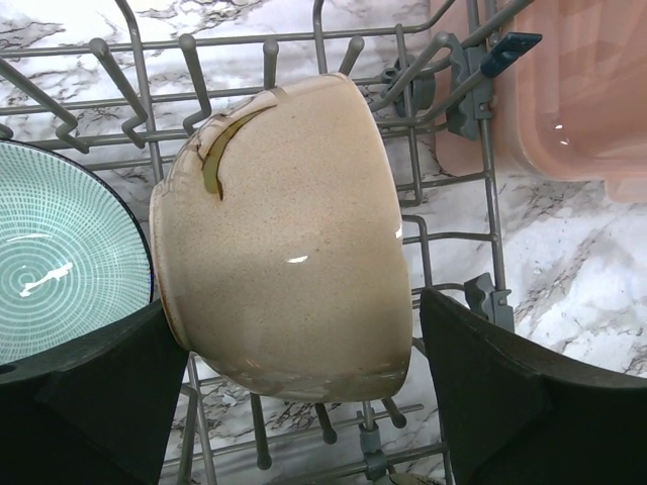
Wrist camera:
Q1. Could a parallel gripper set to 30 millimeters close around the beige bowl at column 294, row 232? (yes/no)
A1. No.

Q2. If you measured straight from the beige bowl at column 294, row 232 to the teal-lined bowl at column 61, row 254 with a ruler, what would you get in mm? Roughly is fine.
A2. 137 millimeters.

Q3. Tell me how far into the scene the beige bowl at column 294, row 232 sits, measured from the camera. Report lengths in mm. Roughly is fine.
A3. 102 millimeters.

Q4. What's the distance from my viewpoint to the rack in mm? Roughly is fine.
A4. 180 millimeters.

